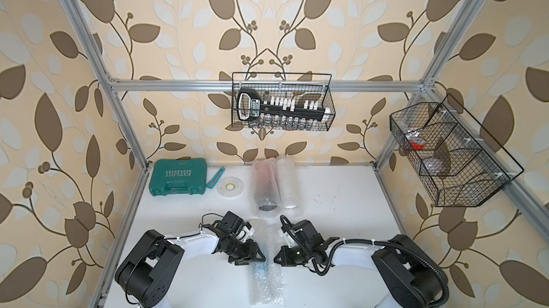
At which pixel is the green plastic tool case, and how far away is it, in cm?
(189, 176), 111.9 cm
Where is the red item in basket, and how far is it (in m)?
(413, 145), 0.829 m
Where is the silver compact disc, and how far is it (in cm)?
(231, 186), 114.1 cm
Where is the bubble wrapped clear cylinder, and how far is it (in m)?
(287, 184), 1.049 m
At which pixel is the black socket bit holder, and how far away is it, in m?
(250, 105), 0.857 m
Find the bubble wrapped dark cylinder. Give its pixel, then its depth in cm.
(267, 192), 99.5 cm
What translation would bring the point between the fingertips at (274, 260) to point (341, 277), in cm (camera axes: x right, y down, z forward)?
23.4, 4.7, -4.2
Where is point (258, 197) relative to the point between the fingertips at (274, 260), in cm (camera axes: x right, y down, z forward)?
-5.6, -23.5, 7.8
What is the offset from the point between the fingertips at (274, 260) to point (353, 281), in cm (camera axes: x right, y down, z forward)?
27.4, 5.7, -5.0
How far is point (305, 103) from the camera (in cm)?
83.2
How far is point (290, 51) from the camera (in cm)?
85.5
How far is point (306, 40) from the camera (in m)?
0.824
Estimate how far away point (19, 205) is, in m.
0.597
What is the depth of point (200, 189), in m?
1.084
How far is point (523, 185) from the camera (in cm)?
60.3
